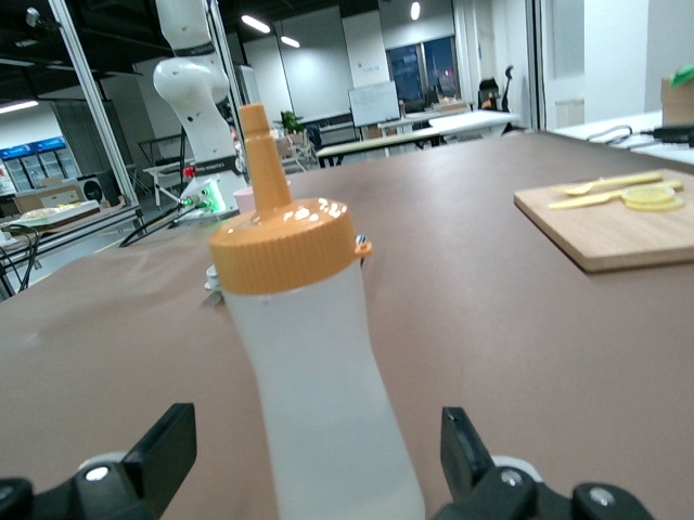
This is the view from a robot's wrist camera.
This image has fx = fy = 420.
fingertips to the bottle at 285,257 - 0.071 meters.
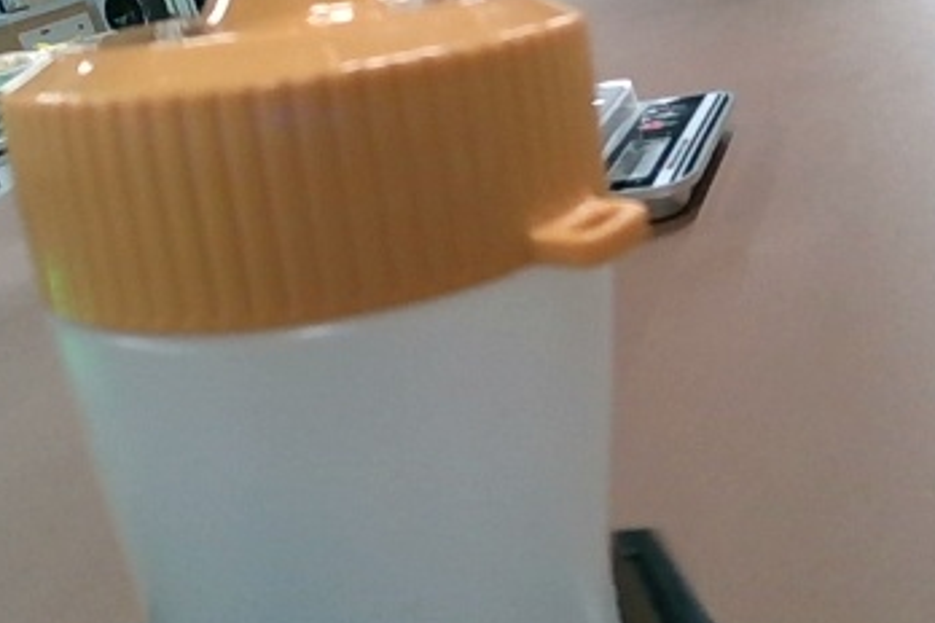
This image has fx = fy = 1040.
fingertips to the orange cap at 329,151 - 0.106 meters.
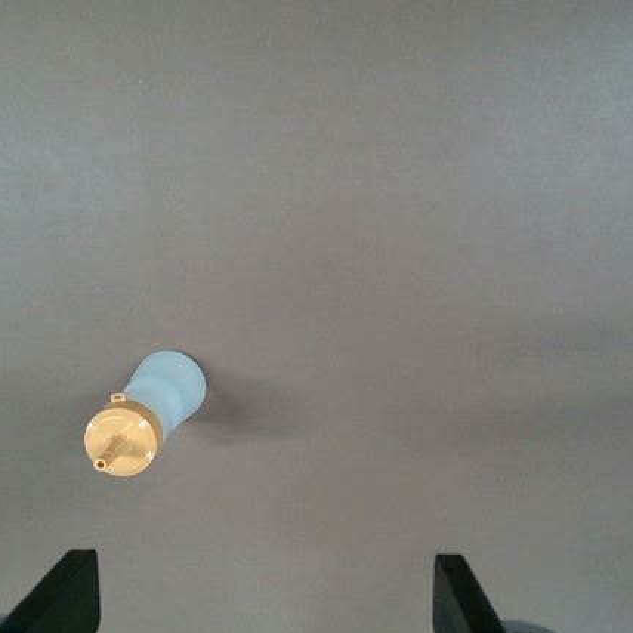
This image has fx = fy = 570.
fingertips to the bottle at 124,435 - 0.273 meters.
